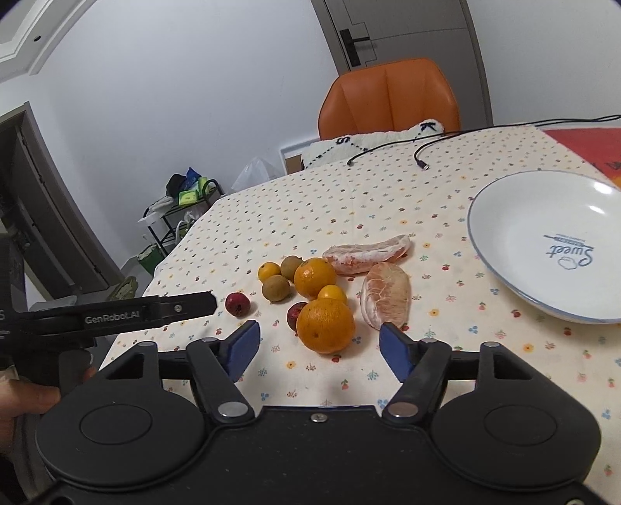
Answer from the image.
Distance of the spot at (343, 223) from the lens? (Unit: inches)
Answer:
14.0 inches.
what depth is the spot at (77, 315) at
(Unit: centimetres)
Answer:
11.5 centimetres.
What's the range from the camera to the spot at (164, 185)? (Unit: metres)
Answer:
1.933 metres.
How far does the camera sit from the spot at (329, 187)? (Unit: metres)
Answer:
0.461 metres.
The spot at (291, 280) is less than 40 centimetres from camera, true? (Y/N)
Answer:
Y.
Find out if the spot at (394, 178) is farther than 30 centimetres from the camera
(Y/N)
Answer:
Y.
